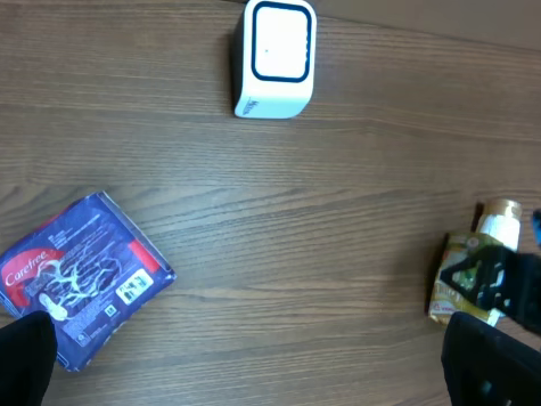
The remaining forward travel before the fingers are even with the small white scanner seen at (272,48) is 38.4 centimetres.
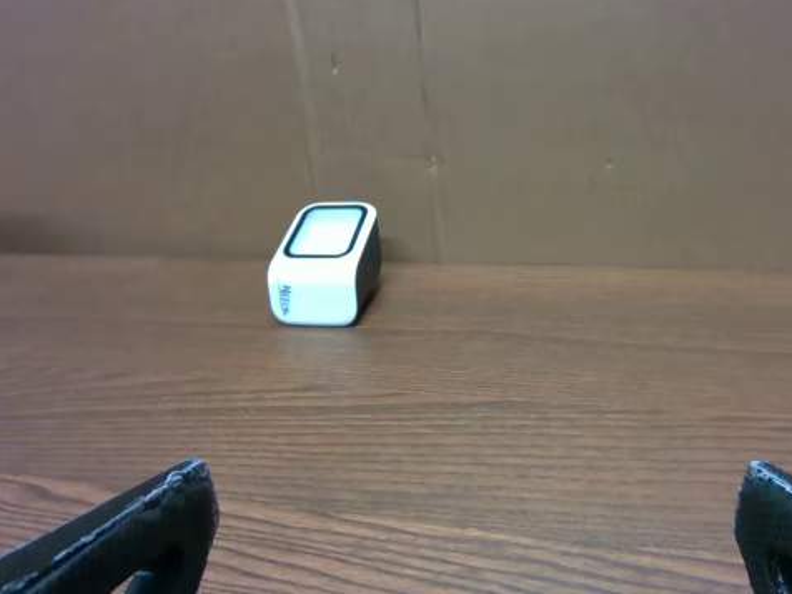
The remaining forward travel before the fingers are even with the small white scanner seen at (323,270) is 39.9 centimetres.
